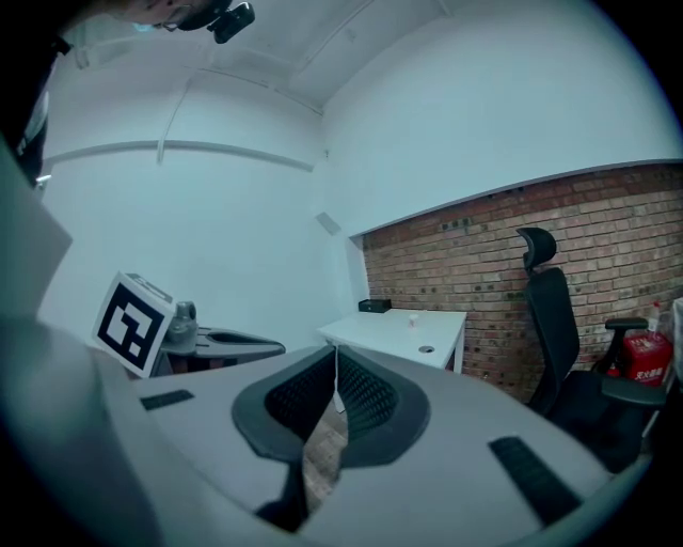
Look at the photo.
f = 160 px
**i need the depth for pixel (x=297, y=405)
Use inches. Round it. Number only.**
3

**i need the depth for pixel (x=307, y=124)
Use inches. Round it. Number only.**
52

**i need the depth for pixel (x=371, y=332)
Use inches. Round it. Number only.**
35

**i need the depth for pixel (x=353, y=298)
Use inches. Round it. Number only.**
53

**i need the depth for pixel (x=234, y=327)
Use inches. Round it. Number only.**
34

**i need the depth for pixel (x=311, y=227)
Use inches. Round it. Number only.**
52

